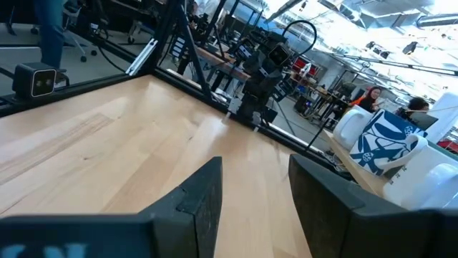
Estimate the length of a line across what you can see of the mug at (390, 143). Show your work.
Physical size ≈ 10.4 cm
Edge pixels: (372, 172), (405, 120)
Apparent size = √((405 - 372)² + (172 - 120)²) = 62 px
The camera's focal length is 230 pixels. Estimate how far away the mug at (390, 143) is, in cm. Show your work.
Depth = focal length · physical size / apparent size = 230 · 10.4 / 62 = 38.6 cm
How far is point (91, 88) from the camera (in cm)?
48.8
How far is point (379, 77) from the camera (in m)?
4.811
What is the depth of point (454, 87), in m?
4.284
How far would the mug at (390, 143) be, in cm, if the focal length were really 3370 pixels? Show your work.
Depth = focal length · physical size / apparent size = 3370 · 10.4 / 62 = 565.3 cm
